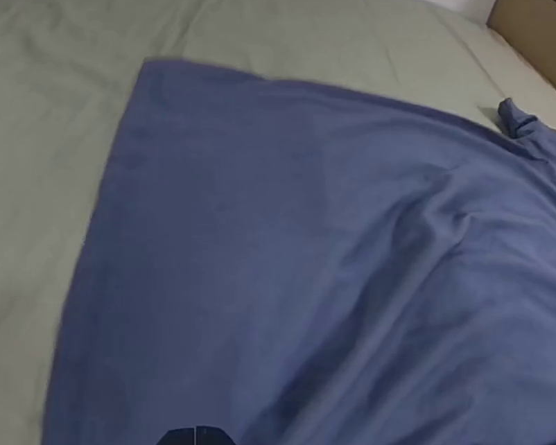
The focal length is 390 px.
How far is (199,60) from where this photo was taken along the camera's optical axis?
0.403 m

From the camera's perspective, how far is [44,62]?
35.5 cm

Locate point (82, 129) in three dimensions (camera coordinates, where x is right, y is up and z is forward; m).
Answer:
(-0.154, 0.080, 0.288)

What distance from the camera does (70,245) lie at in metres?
0.215

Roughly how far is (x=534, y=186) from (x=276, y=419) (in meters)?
0.394

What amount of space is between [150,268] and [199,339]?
0.053 m

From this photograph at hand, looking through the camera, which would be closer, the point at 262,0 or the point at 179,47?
the point at 179,47

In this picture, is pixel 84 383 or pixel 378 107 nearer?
pixel 84 383

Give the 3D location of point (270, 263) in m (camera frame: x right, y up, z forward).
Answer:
(-0.005, -0.025, 0.239)

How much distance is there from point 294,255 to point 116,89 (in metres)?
0.231

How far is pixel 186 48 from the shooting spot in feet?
1.376

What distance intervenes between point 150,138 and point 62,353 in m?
0.183

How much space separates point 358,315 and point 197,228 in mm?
113

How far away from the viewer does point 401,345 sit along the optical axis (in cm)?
22.5

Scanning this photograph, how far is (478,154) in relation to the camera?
0.400 m

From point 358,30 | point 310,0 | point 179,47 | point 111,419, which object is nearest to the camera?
point 111,419

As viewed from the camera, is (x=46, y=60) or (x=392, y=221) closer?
(x=392, y=221)

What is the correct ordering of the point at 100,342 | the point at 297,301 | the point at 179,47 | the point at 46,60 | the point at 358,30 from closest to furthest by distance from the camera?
the point at 100,342
the point at 297,301
the point at 46,60
the point at 179,47
the point at 358,30

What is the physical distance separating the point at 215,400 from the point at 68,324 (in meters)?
0.087

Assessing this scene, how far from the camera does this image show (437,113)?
1.412 feet

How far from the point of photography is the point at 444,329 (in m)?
0.241

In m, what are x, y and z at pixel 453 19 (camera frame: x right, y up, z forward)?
(0.474, 0.525, 0.900)

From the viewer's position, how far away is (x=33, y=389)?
15.4 centimetres
